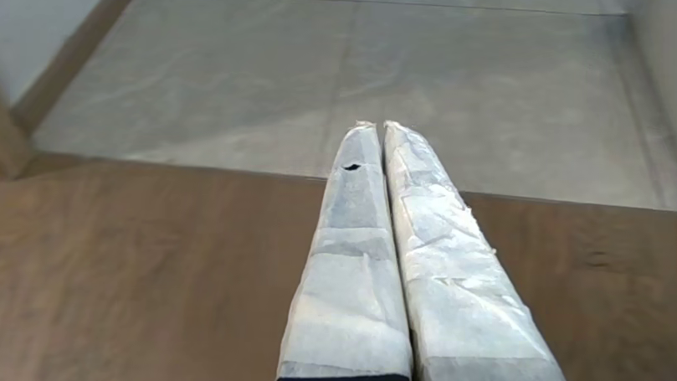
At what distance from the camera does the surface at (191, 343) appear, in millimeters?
817 mm
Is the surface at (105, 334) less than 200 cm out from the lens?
yes
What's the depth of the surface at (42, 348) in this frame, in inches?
32.0 in
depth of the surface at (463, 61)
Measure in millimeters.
1232 mm
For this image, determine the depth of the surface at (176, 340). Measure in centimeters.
82.0 cm
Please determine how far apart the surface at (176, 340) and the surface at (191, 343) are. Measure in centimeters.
2.4 cm
